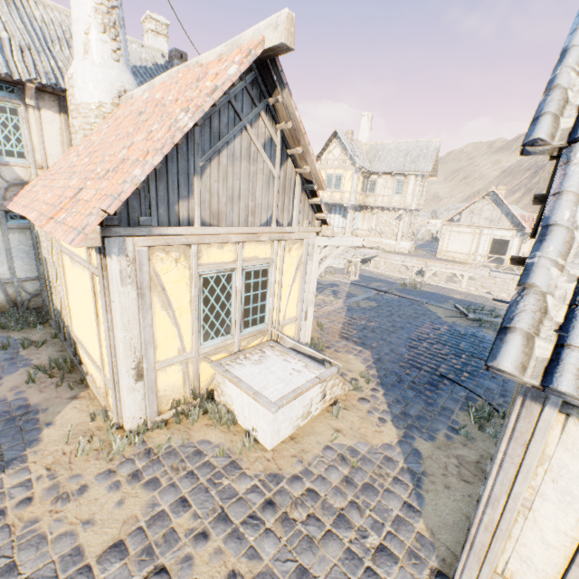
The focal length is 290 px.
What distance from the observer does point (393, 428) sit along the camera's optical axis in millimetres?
4996

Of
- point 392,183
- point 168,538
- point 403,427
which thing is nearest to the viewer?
point 168,538

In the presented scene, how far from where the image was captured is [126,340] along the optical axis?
4.01 metres

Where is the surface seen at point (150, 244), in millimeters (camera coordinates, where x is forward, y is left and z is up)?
(3877, 1860, 600)

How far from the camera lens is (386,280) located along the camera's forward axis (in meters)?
15.6

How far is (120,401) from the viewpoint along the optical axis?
4.42 metres

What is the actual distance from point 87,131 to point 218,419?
302 inches

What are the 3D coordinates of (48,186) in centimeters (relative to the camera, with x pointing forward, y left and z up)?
(564, 470, 200)

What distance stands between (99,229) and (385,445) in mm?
5017

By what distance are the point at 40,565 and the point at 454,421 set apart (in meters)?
5.99

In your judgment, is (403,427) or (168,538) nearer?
(168,538)

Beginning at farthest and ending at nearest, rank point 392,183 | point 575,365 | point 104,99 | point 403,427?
point 392,183 → point 104,99 → point 403,427 → point 575,365

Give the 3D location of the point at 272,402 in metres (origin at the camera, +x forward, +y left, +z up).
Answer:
(4.23, 0.24, -1.65)

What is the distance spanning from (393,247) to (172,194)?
1049 inches

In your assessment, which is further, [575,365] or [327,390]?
[327,390]

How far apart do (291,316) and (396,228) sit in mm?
24144

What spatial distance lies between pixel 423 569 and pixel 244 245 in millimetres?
4789

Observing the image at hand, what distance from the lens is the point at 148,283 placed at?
157 inches

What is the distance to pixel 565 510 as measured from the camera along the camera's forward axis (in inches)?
82.2

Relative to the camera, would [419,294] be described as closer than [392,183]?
Yes

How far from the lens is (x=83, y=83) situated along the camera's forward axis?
6.98m

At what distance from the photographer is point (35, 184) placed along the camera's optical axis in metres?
6.73

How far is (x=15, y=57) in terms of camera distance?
692cm
